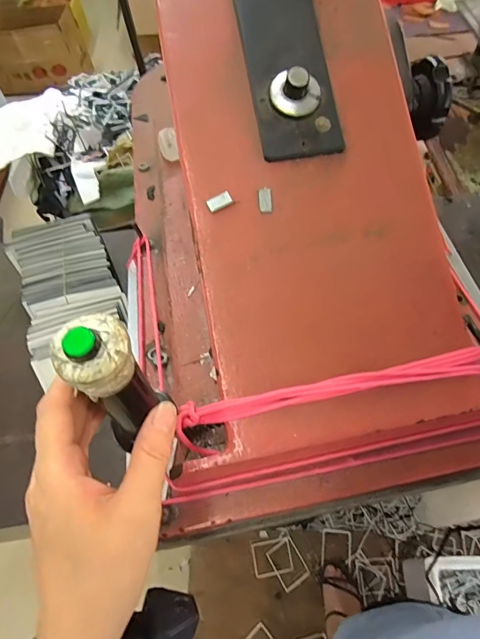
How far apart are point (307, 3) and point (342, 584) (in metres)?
1.274

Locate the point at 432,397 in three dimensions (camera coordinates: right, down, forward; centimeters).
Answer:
(15.5, 6.3, 31.7)

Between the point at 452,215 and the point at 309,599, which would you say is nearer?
the point at 452,215

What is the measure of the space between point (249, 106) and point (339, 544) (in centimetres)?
122.0

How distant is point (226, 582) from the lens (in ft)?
3.765

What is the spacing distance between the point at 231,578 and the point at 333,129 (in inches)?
47.46

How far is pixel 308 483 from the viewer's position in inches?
13.40

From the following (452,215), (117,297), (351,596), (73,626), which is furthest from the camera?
(351,596)

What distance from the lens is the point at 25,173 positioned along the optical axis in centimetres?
128.0

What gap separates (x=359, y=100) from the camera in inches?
13.34

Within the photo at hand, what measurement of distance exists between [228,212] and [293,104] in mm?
105

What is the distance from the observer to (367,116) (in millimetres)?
336

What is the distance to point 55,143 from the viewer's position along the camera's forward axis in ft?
3.528

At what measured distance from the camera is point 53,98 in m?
1.163

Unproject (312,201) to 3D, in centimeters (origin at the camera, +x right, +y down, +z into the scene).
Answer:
(6.1, -9.8, 32.8)

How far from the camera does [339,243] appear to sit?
32.1 cm

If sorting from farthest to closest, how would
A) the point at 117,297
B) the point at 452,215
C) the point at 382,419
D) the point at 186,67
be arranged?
the point at 452,215 → the point at 117,297 → the point at 186,67 → the point at 382,419

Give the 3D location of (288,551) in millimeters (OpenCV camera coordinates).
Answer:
(141, 664, 1168)

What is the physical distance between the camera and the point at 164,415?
0.806 feet

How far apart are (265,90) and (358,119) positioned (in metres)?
0.084

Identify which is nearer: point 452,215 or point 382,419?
point 382,419

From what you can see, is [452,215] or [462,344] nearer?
[462,344]

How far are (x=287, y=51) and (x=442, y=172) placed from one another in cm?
92.6
